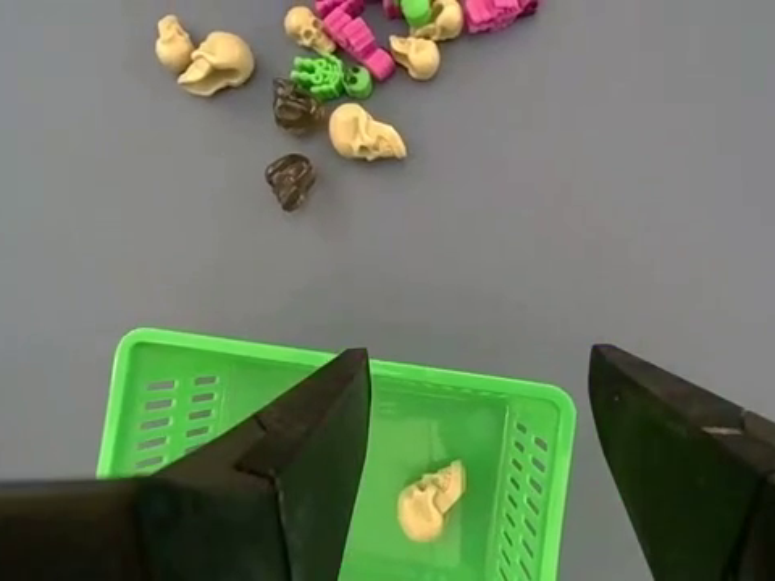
From the wrist camera view, is the cream skull on the gripper's left side? Yes
Could you work out how far sideways the hand has to go to line up with the green tray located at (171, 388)? Round it. Left by 11 cm
How far in front of the tool tip does the green tray sit along the approach axis, ignoring sideways offset? Round it. 7 cm
